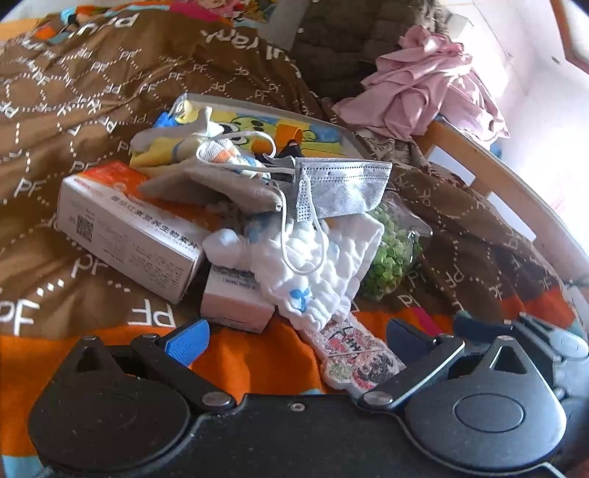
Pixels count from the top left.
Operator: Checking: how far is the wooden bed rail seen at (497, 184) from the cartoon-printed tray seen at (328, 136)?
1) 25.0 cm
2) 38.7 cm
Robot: 2
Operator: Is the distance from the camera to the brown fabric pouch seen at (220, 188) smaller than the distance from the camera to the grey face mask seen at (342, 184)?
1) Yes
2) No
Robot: 1
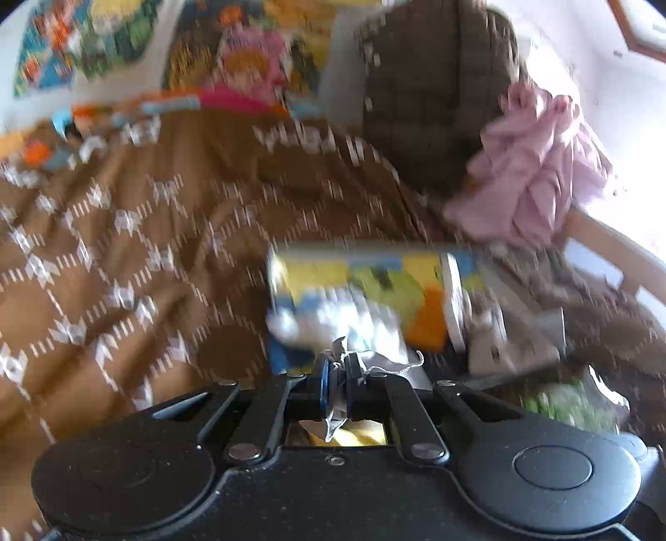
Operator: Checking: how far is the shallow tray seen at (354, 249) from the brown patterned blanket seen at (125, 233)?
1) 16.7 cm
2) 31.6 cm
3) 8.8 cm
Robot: 2
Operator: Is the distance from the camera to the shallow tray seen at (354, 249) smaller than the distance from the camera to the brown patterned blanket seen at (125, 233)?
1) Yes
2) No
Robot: 2
